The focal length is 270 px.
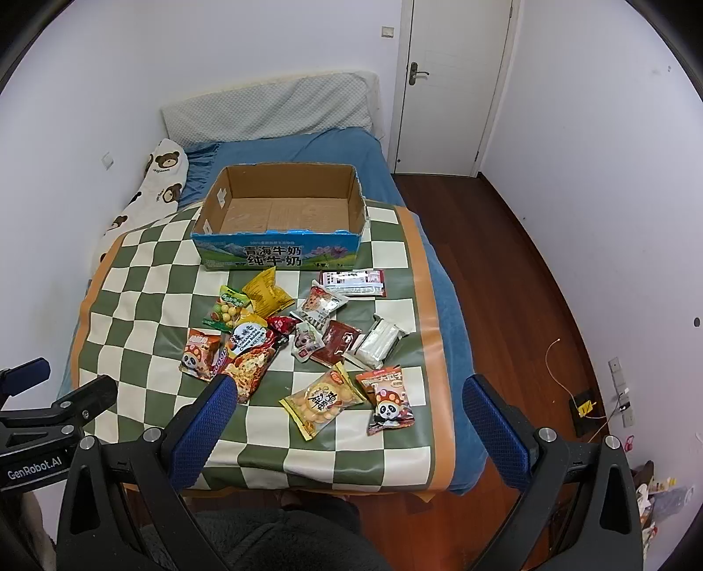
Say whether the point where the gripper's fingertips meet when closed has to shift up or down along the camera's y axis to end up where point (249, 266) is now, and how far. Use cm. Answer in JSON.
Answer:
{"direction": "up", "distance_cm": 10.0}

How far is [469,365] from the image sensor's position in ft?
1.617

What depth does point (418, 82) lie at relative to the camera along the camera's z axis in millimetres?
1420

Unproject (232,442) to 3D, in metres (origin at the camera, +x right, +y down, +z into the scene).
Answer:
(-0.207, 0.253, 0.392)

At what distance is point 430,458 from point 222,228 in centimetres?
66.2

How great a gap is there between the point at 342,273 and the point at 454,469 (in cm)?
44.2

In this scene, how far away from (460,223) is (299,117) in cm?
136.0

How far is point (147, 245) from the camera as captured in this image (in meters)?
0.572

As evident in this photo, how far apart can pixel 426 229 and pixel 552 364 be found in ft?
3.861

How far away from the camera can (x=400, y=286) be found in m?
0.567

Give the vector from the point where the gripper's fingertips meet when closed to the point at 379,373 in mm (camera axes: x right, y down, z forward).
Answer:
(47, 95, 325)

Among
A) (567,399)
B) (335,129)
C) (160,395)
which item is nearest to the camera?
(160,395)

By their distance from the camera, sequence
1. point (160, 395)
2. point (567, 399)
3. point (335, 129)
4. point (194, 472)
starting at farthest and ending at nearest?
1. point (335, 129)
2. point (567, 399)
3. point (160, 395)
4. point (194, 472)

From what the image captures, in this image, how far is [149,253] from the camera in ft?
1.840

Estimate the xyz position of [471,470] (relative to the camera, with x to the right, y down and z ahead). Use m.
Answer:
(0.216, 0.314, 0.383)

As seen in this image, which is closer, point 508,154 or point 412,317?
point 412,317

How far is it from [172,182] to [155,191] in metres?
0.118

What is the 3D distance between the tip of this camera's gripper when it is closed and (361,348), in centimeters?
35.1

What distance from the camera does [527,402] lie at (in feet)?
3.634

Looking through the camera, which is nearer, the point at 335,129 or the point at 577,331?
the point at 577,331

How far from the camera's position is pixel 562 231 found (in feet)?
4.301

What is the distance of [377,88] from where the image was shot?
145.4 cm

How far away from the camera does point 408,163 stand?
2017 mm

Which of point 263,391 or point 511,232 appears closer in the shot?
point 263,391

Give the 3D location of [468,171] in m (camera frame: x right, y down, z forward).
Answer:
(1.034, -1.109, 2.084)

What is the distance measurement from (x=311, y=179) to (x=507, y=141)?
1.870m

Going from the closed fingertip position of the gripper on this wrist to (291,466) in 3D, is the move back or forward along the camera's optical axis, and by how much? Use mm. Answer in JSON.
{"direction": "forward", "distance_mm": 240}
